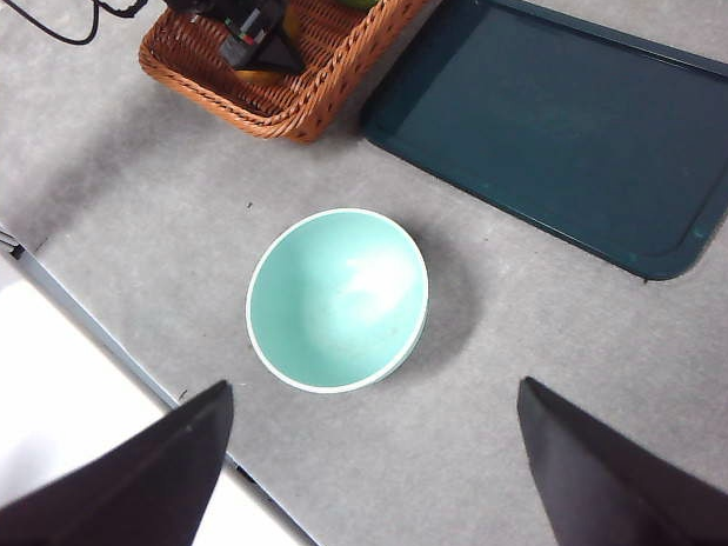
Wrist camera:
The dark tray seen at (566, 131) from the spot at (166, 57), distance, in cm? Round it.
about 35 cm

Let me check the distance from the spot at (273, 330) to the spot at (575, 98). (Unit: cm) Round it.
about 27 cm

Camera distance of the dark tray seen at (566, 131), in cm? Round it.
about 38 cm

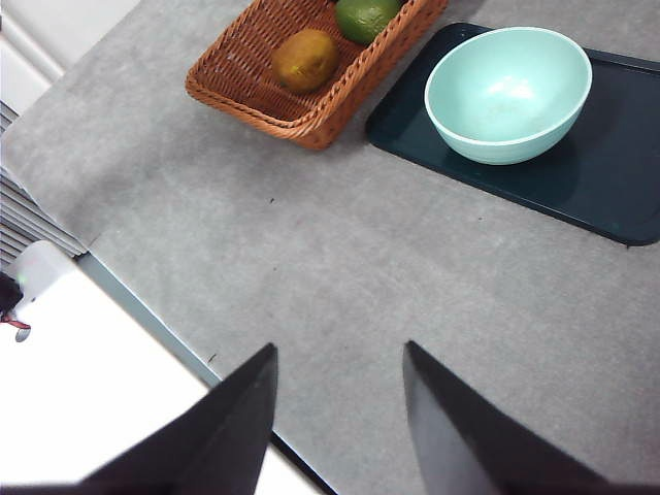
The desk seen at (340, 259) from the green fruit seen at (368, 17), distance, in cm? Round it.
about 24 cm

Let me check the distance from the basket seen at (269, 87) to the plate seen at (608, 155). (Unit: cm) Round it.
about 35 cm

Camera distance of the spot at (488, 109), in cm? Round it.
about 41 cm

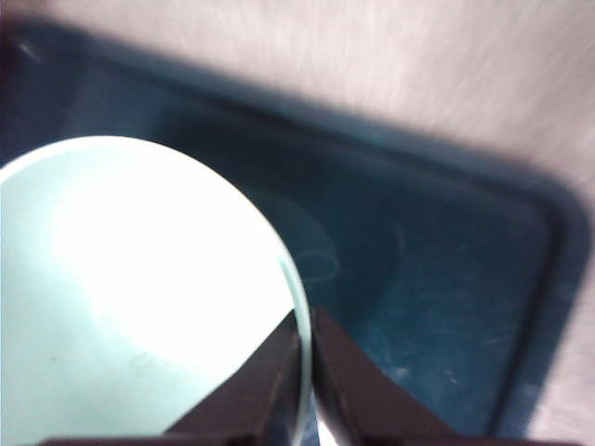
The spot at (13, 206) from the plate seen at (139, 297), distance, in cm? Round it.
about 6 cm

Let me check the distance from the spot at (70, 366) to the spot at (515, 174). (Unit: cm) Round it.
about 18 cm

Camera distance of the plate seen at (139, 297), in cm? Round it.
about 17 cm

